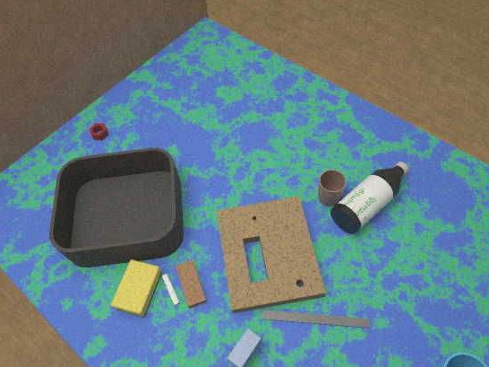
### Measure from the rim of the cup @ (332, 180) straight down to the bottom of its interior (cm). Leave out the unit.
7.2

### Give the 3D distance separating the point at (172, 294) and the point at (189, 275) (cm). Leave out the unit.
4.9

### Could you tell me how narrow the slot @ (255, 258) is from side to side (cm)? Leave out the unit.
3.5

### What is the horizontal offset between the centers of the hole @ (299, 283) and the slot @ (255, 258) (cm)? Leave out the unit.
10.0

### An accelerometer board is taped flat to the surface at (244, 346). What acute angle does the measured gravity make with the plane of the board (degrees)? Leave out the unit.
90

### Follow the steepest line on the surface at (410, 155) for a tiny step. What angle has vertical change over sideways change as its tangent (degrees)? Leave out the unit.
0

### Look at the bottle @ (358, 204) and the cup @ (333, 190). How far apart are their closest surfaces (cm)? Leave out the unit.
0.7

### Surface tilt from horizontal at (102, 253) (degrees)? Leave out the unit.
90

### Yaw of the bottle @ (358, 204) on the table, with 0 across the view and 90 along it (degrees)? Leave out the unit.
41

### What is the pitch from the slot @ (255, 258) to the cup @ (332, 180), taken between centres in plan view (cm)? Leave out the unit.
22.0

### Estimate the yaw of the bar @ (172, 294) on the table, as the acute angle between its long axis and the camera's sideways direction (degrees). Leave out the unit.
62

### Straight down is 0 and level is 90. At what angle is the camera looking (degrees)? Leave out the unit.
32

